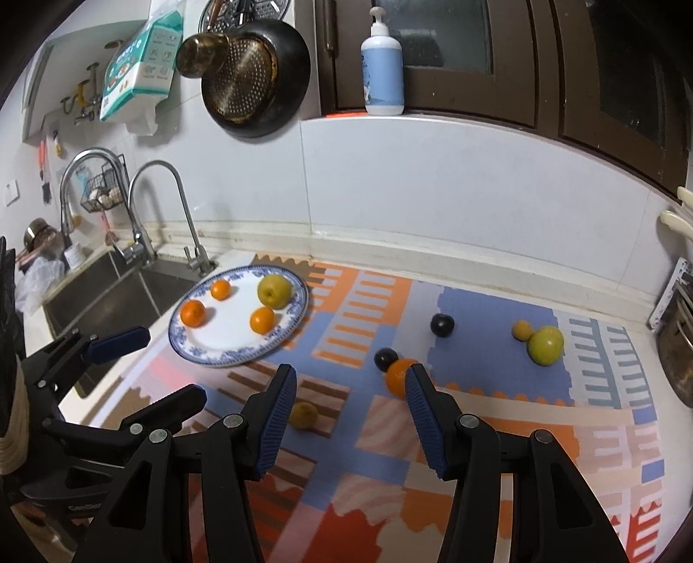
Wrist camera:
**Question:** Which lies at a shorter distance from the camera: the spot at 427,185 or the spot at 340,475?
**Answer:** The spot at 340,475

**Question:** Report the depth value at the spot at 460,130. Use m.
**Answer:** 0.287 m

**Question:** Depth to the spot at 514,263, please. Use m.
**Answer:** 0.364 m

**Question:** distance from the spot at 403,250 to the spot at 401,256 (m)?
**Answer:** 0.011 m

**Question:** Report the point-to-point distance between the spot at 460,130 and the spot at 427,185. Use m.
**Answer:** 0.099 m

